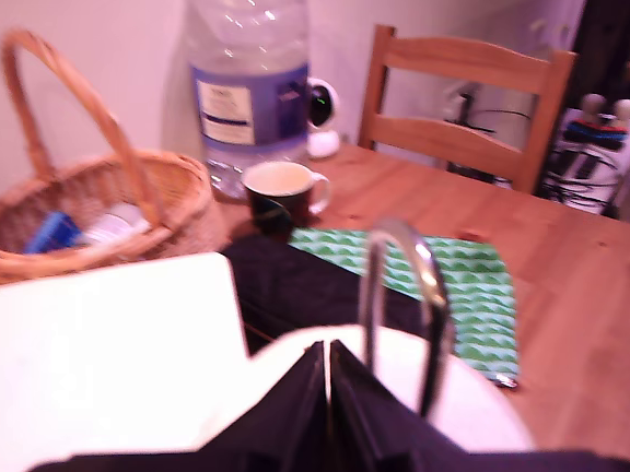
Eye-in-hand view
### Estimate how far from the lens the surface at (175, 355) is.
34.5 cm.

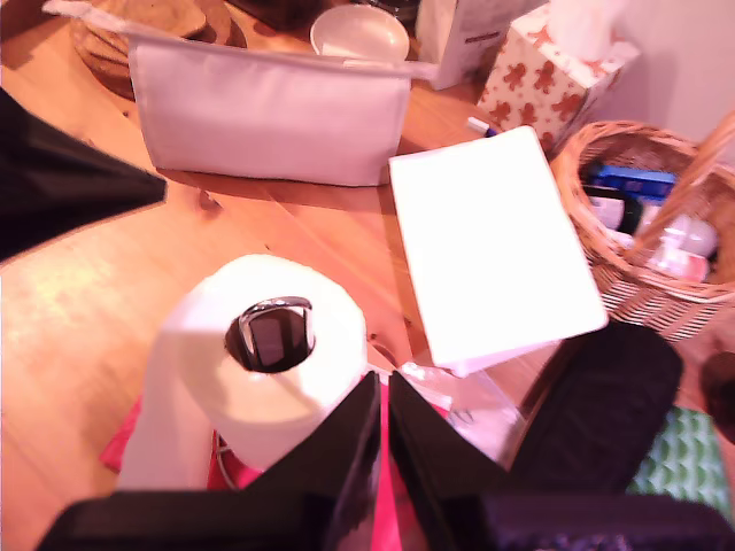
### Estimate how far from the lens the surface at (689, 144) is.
52.1 cm.

